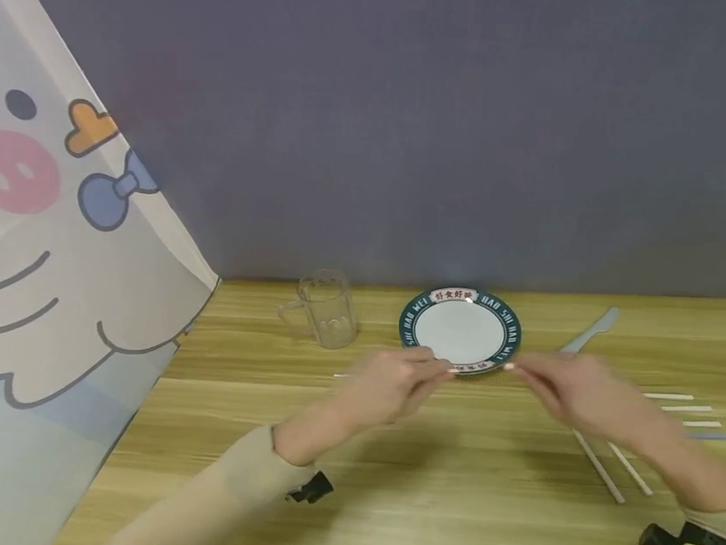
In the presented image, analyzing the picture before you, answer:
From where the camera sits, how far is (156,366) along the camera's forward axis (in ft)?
2.139

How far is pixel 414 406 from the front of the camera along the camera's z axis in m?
0.378

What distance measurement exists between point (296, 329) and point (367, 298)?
156 mm

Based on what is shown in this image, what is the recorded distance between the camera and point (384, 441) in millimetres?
506

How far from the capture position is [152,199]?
0.606 m

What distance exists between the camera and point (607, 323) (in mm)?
617

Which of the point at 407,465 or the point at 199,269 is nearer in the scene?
the point at 407,465

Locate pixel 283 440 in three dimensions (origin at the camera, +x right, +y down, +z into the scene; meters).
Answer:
(-0.071, 0.169, 0.359)

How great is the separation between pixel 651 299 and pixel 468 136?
1.564ft

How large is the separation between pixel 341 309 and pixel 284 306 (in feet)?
0.281

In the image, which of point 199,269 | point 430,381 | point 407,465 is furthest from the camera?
point 199,269

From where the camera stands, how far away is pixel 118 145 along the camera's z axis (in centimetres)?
55.0

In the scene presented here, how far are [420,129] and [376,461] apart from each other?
60.4cm

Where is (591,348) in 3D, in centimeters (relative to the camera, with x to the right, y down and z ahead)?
(36.4, 13.4, 58.7)

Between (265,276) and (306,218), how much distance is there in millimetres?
158

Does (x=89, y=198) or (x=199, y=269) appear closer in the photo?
(x=89, y=198)

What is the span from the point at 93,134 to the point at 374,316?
0.472 m

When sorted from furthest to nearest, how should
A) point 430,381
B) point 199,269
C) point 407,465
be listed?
point 199,269, point 407,465, point 430,381

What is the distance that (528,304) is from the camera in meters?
0.670

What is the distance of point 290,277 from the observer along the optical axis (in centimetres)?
78.6

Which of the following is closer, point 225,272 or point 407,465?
point 407,465

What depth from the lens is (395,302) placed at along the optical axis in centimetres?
71.1

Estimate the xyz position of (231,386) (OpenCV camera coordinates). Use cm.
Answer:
(-19.1, 18.5, 59.2)
